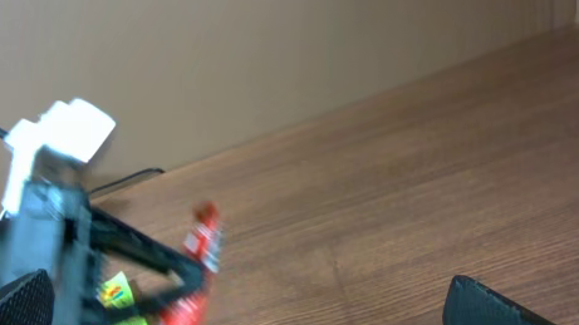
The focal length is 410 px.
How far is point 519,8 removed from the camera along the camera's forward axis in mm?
620

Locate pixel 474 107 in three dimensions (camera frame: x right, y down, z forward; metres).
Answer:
(0.226, -0.069, 0.525)

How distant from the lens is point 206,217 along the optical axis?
0.916 ft

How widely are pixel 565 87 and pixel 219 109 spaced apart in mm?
440

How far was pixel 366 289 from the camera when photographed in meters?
0.329

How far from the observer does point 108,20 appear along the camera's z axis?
51.6cm

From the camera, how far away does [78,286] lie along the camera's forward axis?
180mm

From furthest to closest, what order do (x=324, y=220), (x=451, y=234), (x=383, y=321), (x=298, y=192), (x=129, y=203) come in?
(x=129, y=203)
(x=298, y=192)
(x=324, y=220)
(x=451, y=234)
(x=383, y=321)

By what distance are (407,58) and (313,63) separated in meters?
0.144

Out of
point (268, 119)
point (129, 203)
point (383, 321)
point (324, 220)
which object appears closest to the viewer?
point (383, 321)

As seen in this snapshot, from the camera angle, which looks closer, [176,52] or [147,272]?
[147,272]

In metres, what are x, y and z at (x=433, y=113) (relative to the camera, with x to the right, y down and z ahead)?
(0.183, -0.063, 0.539)

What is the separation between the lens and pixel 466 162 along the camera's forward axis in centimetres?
43.3

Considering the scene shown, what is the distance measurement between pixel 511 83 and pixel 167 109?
468 mm

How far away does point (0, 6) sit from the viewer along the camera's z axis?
0.482m

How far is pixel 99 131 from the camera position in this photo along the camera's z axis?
223mm

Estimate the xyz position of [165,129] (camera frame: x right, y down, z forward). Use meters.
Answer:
(-0.190, -0.050, 0.604)

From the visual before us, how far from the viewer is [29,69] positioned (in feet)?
1.721

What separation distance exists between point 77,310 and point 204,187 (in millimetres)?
380

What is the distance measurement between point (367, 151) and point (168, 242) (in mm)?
260

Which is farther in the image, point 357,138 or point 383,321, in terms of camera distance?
point 357,138

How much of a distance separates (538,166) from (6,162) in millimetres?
683

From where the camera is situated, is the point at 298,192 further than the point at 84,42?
No
